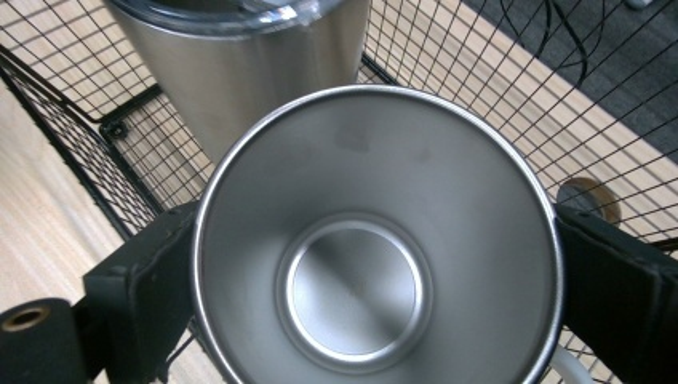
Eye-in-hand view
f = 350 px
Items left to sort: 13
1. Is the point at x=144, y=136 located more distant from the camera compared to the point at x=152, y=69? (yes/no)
yes
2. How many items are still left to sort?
13 items
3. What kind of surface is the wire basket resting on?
It is on a light wood-grain surface.
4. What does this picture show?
A gripper holds an open, empty stainless steel cup above a black wire basket that has another metal tumbler in it.
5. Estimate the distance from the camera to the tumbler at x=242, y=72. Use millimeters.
101 mm, roughly.
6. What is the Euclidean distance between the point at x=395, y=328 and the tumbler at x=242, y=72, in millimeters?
I get 91 mm.
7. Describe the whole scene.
Seen from above, a round metal cup is held between two black gripper fingers, with its empty inside facing the camera. Behind it, a steel tumbler with a clear lid stands in a black wire mesh basket. The basket is on a light wood-grain surface, with dark flooring and black cables visible in the upper right corner.
